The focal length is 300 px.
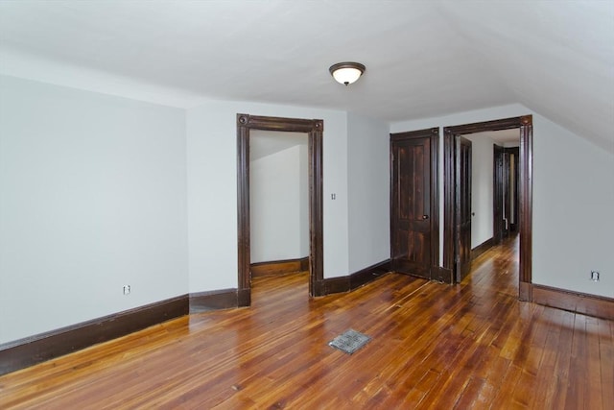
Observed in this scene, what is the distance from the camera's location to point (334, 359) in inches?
96.6

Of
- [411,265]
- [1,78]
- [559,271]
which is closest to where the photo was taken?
[1,78]

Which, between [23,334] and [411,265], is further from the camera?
[411,265]

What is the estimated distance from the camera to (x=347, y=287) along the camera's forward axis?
4.05 m

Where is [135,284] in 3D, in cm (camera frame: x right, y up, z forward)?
(-171, -80, 305)

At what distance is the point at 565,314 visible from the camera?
326 cm

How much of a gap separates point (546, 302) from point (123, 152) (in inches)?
191

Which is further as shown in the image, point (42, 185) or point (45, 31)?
point (42, 185)

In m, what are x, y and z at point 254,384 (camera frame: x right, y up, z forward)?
(-0.37, -1.27, 2.16)

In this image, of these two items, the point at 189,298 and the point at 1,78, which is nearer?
the point at 1,78

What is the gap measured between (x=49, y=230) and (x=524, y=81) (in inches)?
161

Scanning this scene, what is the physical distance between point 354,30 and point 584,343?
3.23 m

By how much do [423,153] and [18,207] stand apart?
15.1ft

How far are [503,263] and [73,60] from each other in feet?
21.0

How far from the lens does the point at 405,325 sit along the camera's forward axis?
305 centimetres

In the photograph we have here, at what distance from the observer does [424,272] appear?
4609 millimetres

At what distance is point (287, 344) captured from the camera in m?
2.71

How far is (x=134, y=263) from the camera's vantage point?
3043 mm

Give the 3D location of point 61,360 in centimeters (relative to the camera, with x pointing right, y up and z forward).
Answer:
(-203, -129, 252)

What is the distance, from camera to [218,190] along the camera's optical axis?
3.46 meters

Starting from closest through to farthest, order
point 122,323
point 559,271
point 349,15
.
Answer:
1. point 349,15
2. point 122,323
3. point 559,271

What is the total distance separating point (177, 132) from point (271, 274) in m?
2.64

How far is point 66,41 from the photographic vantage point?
208cm
